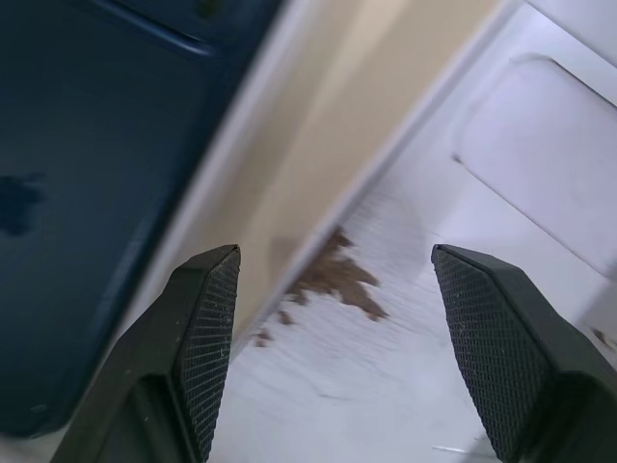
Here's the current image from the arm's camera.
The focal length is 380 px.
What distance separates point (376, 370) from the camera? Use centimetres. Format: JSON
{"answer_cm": 12.0}

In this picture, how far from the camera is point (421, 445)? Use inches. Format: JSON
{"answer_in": 4.7}

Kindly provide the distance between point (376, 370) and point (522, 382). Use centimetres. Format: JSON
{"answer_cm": 6.1}

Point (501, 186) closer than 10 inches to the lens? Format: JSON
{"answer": true}

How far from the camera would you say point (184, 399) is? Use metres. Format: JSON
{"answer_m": 0.061}

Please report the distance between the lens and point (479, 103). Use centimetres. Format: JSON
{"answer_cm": 11.3}

